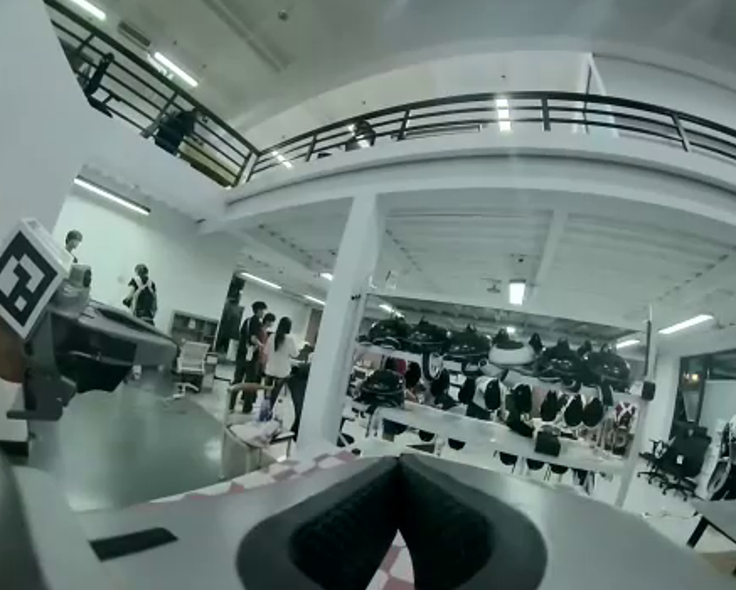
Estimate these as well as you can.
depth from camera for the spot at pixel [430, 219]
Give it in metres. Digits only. 2.70
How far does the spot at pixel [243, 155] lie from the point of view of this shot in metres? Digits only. 3.66
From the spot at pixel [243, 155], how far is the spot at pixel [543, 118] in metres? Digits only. 3.96
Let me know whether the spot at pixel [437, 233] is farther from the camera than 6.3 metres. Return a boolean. False
